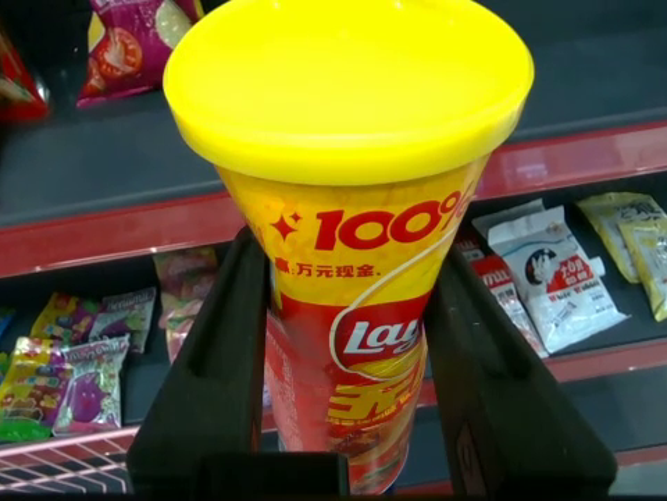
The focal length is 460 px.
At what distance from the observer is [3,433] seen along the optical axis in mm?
658

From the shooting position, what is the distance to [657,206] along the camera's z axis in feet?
2.754

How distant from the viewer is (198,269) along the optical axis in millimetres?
811

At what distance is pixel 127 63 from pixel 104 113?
56 mm

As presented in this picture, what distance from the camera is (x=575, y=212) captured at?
34.10 inches

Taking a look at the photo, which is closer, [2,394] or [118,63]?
[118,63]

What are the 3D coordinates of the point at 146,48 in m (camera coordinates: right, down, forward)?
(-0.181, -0.196, 0.429)

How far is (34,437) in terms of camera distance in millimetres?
650

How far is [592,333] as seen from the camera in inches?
27.48

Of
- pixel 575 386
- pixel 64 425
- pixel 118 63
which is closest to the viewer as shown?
pixel 118 63

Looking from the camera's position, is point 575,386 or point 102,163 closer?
point 102,163

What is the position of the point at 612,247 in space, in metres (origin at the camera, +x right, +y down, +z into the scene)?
(0.478, -0.005, 0.797)

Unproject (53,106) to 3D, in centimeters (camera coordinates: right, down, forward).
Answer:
(-30.1, -15.5, 47.0)

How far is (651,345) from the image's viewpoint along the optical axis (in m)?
0.694

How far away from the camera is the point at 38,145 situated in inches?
16.44

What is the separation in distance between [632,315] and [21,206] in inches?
32.14

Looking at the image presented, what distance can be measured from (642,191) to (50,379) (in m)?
1.095

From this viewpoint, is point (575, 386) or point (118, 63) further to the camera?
point (575, 386)

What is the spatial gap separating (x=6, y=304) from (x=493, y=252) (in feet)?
2.937

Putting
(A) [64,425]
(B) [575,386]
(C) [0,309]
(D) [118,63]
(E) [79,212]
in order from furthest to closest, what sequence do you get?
1. (B) [575,386]
2. (C) [0,309]
3. (A) [64,425]
4. (D) [118,63]
5. (E) [79,212]

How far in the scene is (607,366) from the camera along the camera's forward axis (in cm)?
70.6

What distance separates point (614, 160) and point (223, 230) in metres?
0.311

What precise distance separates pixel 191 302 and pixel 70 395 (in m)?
0.229
